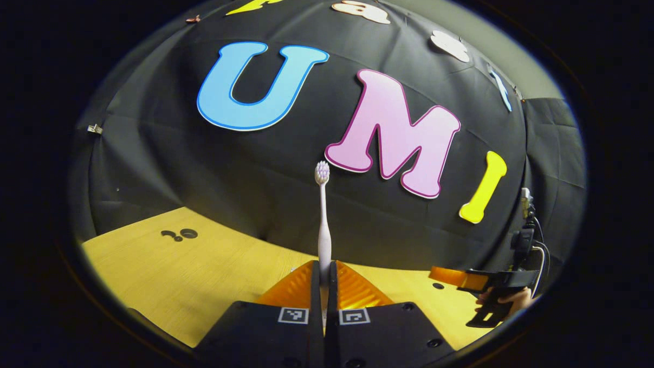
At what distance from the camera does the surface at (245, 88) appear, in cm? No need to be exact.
33
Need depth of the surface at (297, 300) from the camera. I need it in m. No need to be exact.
0.07
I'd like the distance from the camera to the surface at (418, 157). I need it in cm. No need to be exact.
41
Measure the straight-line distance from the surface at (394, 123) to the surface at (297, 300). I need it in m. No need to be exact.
0.43
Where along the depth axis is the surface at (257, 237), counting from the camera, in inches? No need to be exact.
20
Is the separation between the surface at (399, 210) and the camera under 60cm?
yes
